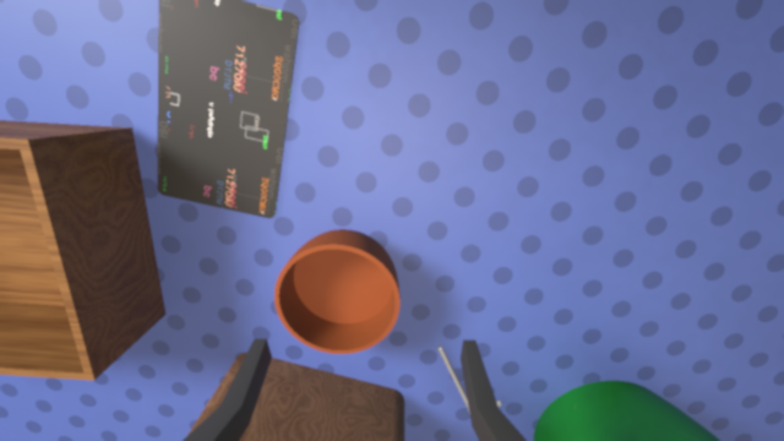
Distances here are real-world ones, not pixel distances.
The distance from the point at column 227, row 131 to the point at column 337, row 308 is 9.5 centimetres.
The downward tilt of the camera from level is 71 deg.
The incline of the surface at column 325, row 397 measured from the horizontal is 90 deg.
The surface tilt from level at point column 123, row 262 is 90 deg.
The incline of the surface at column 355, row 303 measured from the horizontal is 0 deg.
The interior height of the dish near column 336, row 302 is 1.8 centimetres.
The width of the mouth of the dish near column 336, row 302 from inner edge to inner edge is 5.0 centimetres.
